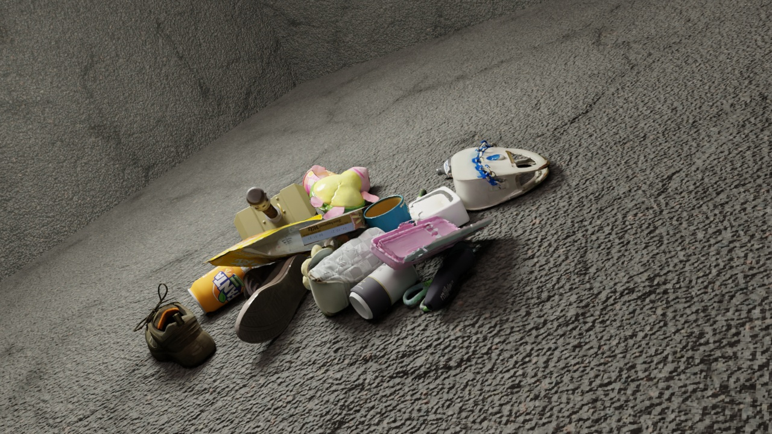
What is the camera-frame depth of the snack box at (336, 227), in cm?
109.1
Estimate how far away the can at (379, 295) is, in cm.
95.1
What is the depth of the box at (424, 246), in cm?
95.7
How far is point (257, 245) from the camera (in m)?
1.120
